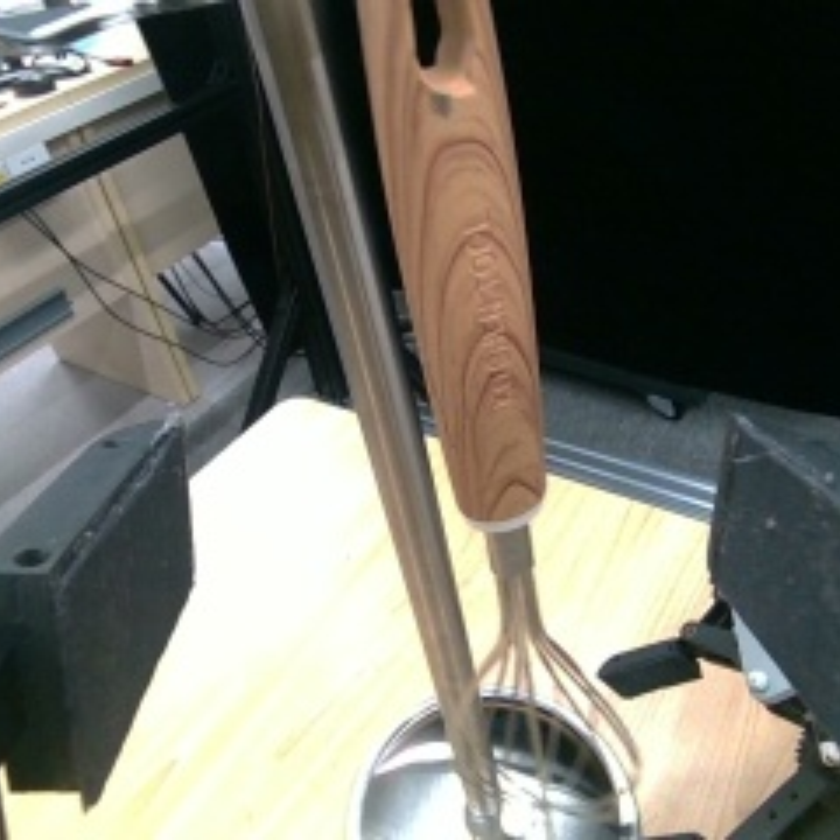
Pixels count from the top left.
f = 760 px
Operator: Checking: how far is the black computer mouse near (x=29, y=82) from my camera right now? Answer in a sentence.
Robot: The image puts the black computer mouse near (x=29, y=82) at a depth of 1421 mm.
